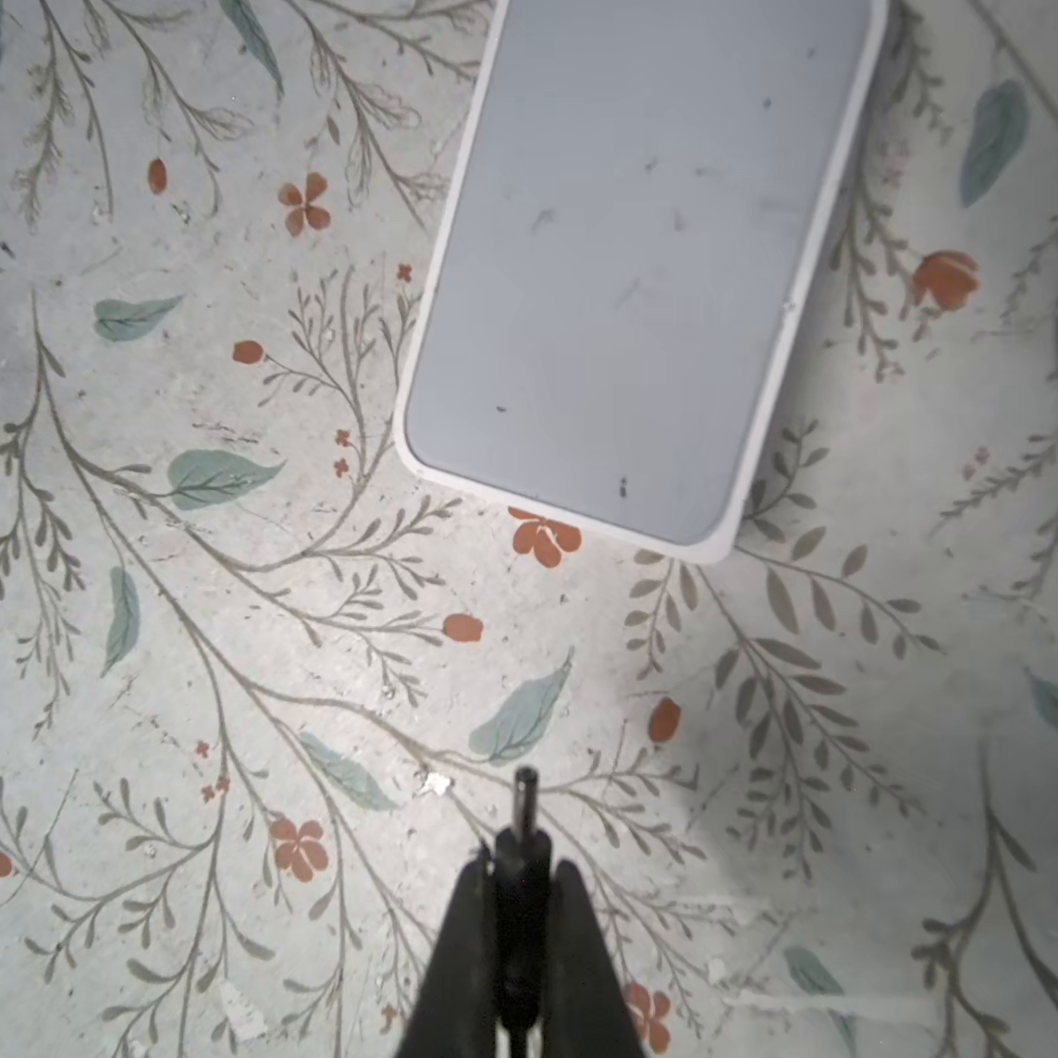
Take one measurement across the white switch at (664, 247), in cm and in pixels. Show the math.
True span: about 7.1 cm
Edge pixels: (449, 188), (811, 288)
Span in pixels = sqrt((811 - 449)^2 + (288 - 188)^2) = 376 px
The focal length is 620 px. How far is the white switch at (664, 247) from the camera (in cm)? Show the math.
Depth = focal length * true span / span in pixels = 620 * 7.1 / 376 = 11.7 cm
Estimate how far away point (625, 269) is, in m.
0.12
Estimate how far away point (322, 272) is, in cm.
15.0
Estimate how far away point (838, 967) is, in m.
0.13
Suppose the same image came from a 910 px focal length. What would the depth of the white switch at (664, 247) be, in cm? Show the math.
Depth = focal length * true span / span in pixels = 910 * 7.1 / 376 = 17.2 cm
